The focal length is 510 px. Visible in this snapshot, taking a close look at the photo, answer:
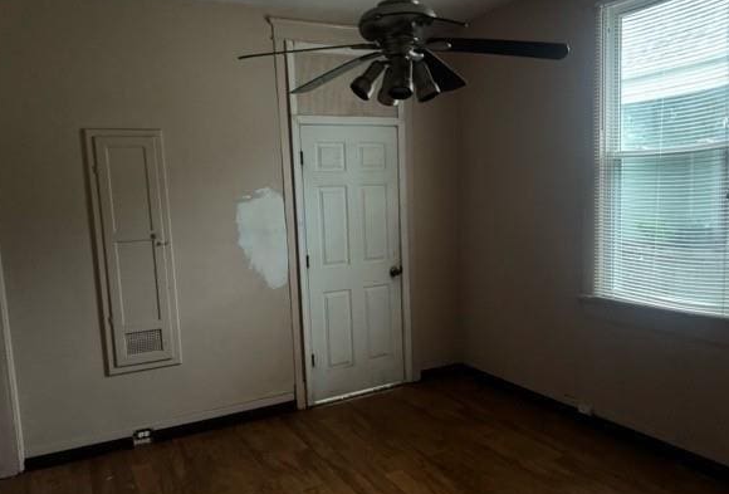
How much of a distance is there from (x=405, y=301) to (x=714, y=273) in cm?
211

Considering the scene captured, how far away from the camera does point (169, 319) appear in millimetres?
3265

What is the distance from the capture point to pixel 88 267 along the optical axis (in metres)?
3.06

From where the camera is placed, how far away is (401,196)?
403 cm

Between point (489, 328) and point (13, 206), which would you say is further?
point (489, 328)

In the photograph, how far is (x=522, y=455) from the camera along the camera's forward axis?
2973 millimetres

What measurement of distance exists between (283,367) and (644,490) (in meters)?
2.27

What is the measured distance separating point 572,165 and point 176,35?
104 inches

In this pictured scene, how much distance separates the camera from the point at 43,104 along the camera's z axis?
9.49ft

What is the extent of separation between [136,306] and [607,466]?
2884mm

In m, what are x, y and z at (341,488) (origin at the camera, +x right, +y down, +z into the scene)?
(-0.12, 1.27, 2.71)

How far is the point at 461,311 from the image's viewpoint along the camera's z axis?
4360 millimetres

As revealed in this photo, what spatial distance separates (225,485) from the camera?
2765 millimetres

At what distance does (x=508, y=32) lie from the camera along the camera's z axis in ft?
11.9

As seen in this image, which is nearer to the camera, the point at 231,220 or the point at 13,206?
the point at 13,206

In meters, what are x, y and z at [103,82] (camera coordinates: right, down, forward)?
(-1.56, -0.99, 3.02)

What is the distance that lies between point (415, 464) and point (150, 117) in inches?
103

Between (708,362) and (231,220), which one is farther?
(231,220)

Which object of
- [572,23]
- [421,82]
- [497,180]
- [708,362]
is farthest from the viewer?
[497,180]

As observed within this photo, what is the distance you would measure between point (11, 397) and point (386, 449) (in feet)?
7.16

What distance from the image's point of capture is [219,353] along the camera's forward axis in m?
3.45

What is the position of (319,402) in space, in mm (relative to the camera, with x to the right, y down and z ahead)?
(-332, 1154, 3806)

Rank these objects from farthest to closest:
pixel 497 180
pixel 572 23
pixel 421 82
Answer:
pixel 497 180
pixel 572 23
pixel 421 82
